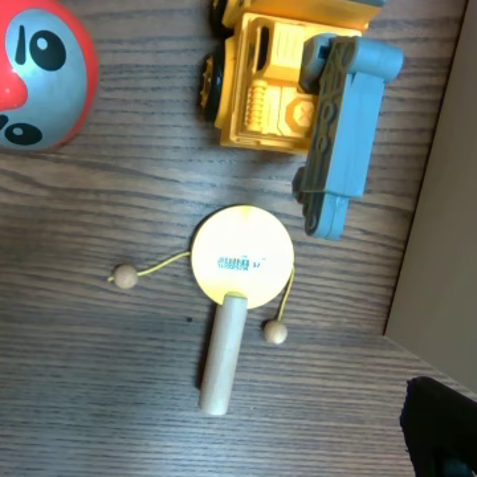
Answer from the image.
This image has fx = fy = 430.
Q1. Euclidean distance, fingertips → the yellow toy truck at column 257, row 105? Use cm. Number only.
A1. 10

